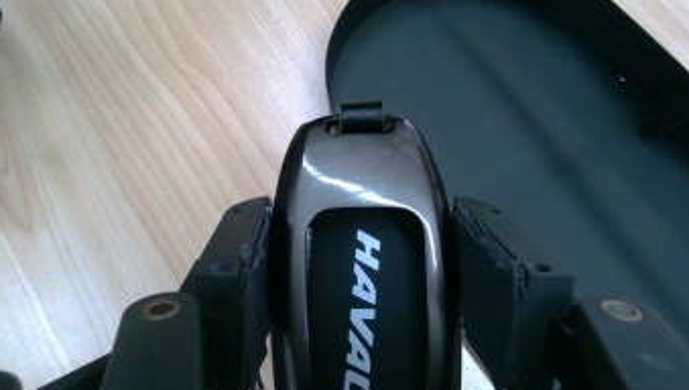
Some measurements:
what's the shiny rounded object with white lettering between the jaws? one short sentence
It's a Haval car key fob.
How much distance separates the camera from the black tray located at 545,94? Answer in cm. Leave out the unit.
24.9
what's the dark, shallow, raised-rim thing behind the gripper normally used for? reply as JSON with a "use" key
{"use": "holding or sorting small items"}
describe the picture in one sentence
A black gripper holds a glossy dark car key fob over a light wood-grain surface, with a black tray behind it.
